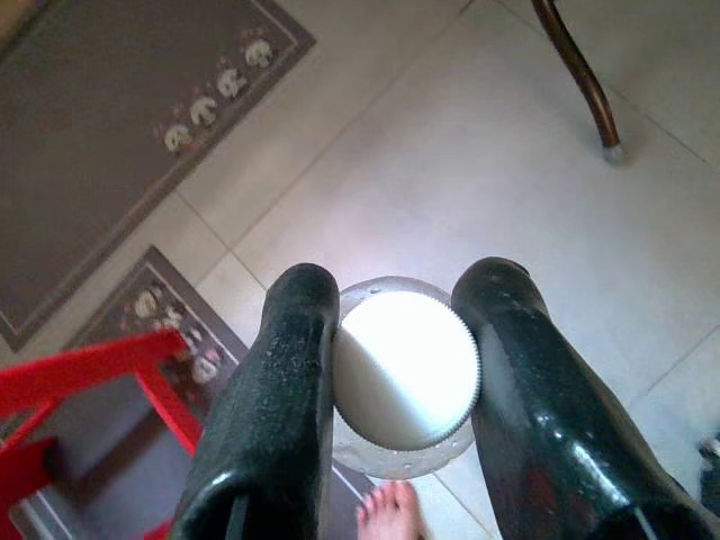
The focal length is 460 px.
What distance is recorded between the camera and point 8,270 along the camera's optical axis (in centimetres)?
84.6

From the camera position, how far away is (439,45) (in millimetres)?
729

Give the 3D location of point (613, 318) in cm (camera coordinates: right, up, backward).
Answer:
(34.8, -7.2, -62.6)

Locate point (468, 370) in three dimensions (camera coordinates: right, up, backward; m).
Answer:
(0.018, -0.018, -0.077)

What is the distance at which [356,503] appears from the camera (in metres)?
0.65

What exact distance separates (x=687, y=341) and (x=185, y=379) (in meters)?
0.76

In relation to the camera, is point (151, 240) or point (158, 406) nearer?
point (158, 406)

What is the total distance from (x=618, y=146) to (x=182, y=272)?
70.6 centimetres

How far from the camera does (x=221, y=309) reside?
75.7cm

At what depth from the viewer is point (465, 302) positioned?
3.28 inches

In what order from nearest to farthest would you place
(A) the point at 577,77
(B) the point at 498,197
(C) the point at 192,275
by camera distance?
(A) the point at 577,77 → (B) the point at 498,197 → (C) the point at 192,275

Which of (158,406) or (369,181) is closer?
(158,406)

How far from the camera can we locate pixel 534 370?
0.06 metres

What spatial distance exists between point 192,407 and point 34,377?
27.6cm

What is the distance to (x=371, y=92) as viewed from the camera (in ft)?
2.44

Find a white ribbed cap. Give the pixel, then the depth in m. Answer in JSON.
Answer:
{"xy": [407, 372], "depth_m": 0.079}

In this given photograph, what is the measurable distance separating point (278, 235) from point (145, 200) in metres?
0.26

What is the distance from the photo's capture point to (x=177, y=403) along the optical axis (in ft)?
2.10
